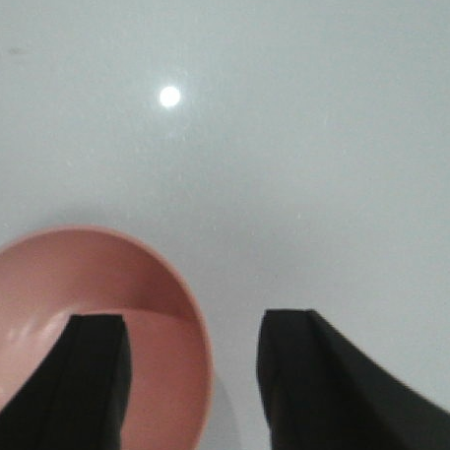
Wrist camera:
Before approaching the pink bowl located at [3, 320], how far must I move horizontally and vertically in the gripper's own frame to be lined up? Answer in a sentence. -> The in-plane displacement from the gripper axis to the pink bowl located at [3, 320] amounts to 9.4 cm to the left and 6.6 cm down.
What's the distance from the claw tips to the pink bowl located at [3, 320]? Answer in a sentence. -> From the fingertips, the distance to the pink bowl comes to 16.3 cm.
